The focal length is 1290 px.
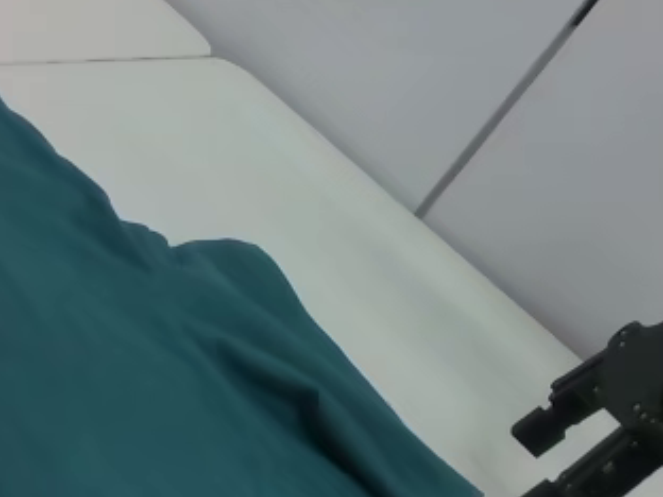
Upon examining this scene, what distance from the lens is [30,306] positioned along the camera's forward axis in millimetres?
496

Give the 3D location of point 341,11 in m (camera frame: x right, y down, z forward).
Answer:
(0.006, -0.157, 0.873)

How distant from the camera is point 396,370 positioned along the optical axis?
663mm

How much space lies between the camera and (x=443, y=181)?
2.841 feet

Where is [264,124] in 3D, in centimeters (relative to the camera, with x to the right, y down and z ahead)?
(-4.3, -8.0, 83.9)

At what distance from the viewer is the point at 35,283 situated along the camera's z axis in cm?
51.1

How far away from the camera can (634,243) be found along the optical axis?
2.705 feet

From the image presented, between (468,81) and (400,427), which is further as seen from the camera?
(468,81)

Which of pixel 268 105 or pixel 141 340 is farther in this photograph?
pixel 268 105

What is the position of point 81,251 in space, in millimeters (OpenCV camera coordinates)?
(-108, 1, 553)

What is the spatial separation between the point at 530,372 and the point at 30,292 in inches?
14.40

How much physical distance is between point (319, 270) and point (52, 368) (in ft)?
0.83

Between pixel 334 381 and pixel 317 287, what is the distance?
130mm

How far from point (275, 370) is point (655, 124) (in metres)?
0.36

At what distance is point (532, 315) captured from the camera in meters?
0.86

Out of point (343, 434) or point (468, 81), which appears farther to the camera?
point (468, 81)

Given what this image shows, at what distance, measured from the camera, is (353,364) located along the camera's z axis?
23.68 inches

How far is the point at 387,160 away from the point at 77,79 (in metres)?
0.25

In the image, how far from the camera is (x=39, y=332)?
19.15 inches

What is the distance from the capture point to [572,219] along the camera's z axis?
837 millimetres

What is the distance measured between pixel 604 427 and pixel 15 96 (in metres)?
0.39
